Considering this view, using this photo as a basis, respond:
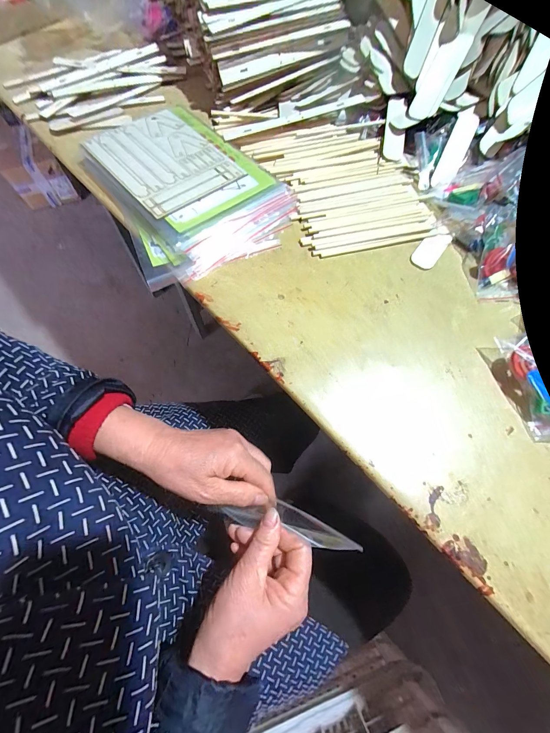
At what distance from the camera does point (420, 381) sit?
0.928ft

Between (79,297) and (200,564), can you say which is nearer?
(200,564)

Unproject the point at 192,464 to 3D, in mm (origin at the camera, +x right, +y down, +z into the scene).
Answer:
(-73, 87, 260)

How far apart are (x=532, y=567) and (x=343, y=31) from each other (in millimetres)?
673

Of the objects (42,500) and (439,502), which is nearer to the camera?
(42,500)

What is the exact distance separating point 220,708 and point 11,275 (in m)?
1.58

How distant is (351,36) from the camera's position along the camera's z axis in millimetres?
430

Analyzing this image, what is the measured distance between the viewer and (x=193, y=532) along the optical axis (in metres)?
0.33

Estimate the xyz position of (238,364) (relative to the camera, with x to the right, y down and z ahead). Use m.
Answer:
(-0.131, -0.007, 1.057)

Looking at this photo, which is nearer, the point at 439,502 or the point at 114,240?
the point at 439,502

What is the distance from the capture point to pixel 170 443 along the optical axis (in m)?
0.27

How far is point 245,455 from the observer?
0.28m

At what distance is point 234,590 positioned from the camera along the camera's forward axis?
9.06 inches

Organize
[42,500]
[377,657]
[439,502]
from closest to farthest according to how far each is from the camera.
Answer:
[42,500], [439,502], [377,657]

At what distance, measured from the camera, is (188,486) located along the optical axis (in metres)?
0.26

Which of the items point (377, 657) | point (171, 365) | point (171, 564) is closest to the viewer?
point (171, 564)

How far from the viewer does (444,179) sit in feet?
1.27

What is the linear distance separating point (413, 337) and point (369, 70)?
0.39m

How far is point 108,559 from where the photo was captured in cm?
15.7

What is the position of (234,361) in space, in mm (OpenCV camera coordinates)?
(-147, -16, 1059)

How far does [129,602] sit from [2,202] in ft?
5.59

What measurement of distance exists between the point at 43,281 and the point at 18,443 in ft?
4.48

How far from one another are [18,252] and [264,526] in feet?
5.09
